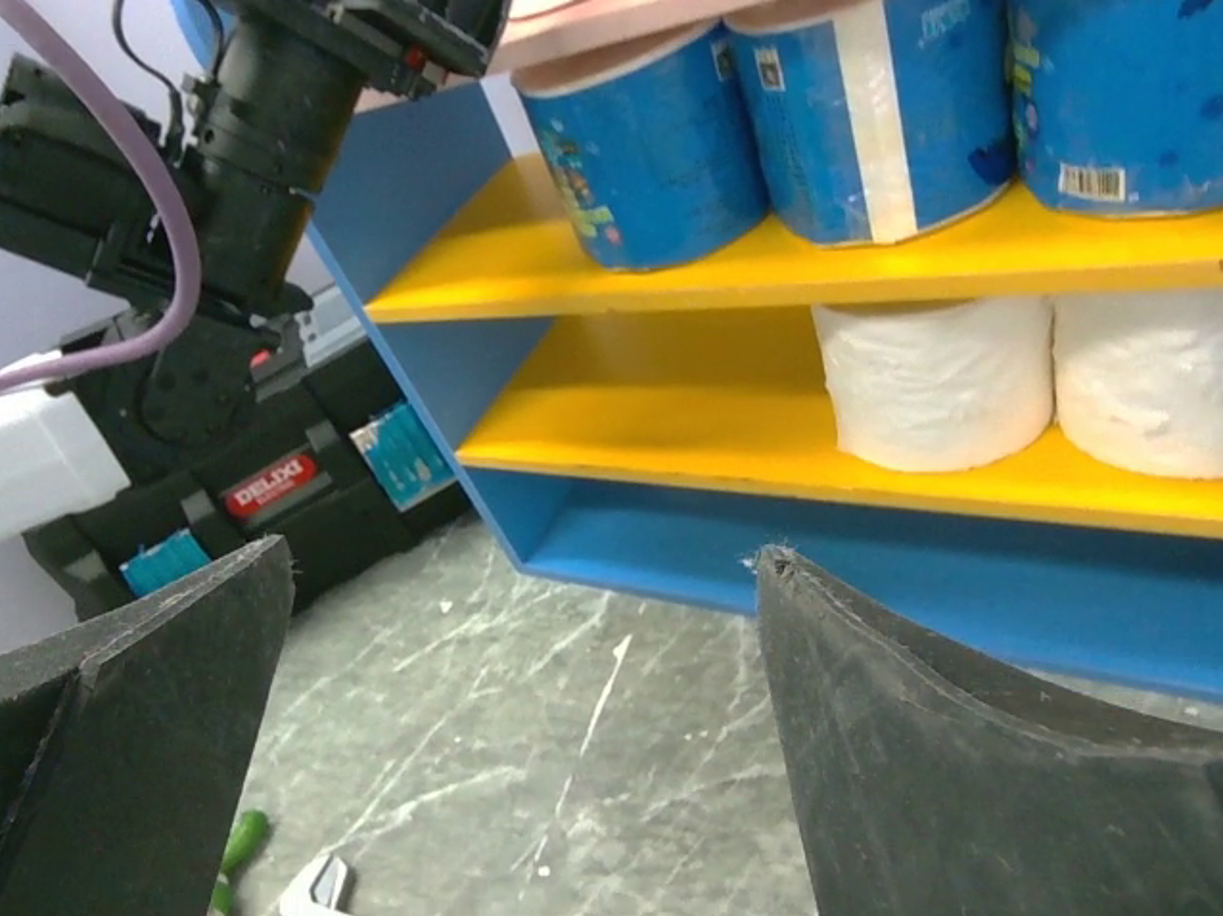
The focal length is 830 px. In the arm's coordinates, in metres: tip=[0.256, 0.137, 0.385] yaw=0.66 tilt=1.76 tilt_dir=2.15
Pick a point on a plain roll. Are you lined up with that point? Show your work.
Plain roll: pixel (938, 374)
Going straight down, the gripper lands: below the image
Error right in the image ≈ 0.133 m
Error up in the image ≈ 0.226 m
Image right, in the arm's axes = (cos(yaw), sin(yaw)) = (cos(0.66), sin(0.66)) = (0.790, 0.613)
Image up, in the arm's axes = (-sin(yaw), cos(yaw)) = (-0.613, 0.790)
Move = error right × image right + error up × image up = 0.133 × (0.790, 0.613) + 0.226 × (-0.613, 0.790) = (-0.033, 0.260) m
New position = tip + move = (0.256, 0.137) + (-0.033, 0.260) = (0.223, 0.397) m
Length of the move = √((-0.033)² + 0.260²) = 0.262 m
Lined up (within 0.02 m)? 0.262 ≥ 0.02, so no
